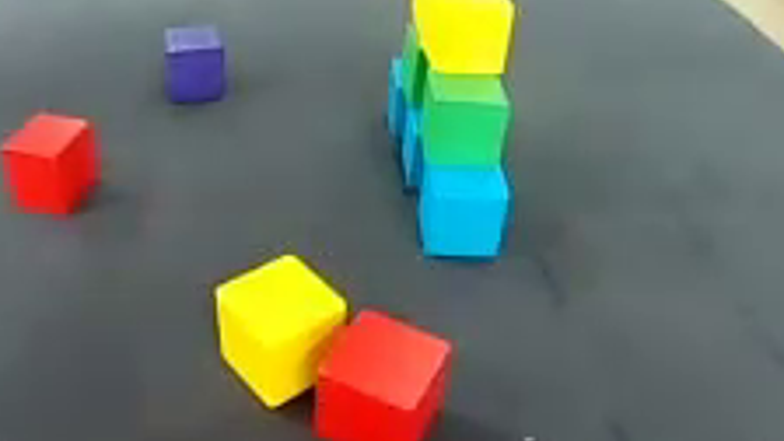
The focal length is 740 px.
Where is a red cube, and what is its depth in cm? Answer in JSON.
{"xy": [383, 376], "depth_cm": 20.3}
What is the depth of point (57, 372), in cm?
22.4
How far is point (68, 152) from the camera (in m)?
0.279
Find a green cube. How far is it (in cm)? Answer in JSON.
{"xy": [467, 110], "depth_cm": 27.7}
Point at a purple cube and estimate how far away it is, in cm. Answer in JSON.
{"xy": [197, 43], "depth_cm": 36.0}
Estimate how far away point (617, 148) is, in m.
0.383
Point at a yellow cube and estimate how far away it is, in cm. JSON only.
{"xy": [281, 313], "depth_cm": 21.6}
